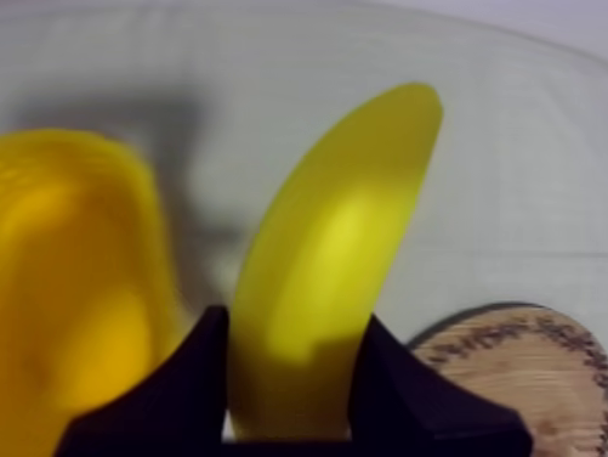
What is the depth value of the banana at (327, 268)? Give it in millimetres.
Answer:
Roughly 104 mm
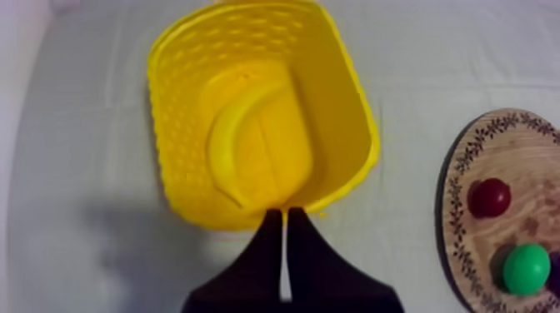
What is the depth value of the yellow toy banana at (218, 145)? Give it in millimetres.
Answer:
Roughly 383 mm
